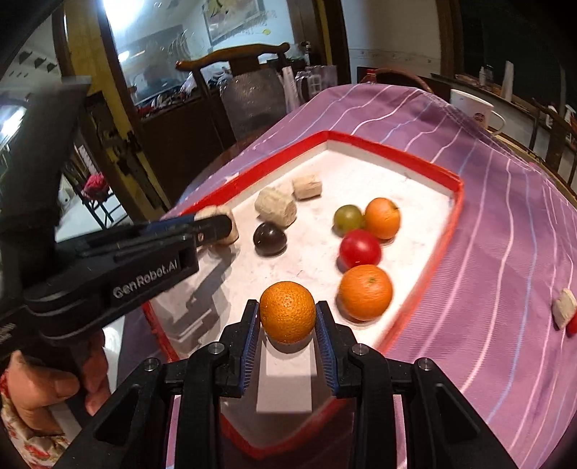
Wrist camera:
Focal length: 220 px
1. I'm trying to figure out how much farther back pixel (x=233, y=140) is than pixel (x=355, y=169). Any idea, in cm? Format: JSON
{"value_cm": 40.3}
2. I'm trying to figure out how much farther back pixel (x=173, y=93) is than pixel (x=218, y=186). Any idea, in cm? Format: JSON
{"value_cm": 61.5}
3. I'm trying to figure out how much farther back pixel (x=467, y=178) is than pixel (x=372, y=267). Any idea, in cm? Format: JSON
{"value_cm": 8.4}
4. What's the camera's distance to pixel (x=147, y=127), in cm? Format: JSON
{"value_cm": 81.1}
5. Now find how far pixel (x=147, y=127) is from pixel (x=372, y=267). Give it in cm. Format: JSON
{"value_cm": 116.3}
6. How far apart are pixel (x=173, y=93) and pixel (x=467, y=178) in real space, point to point, in cm? Format: JSON
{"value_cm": 135.5}
7. Measure pixel (x=218, y=186) to pixel (x=355, y=169), straight line. Give it in cm. Format: JSON
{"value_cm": 18.1}
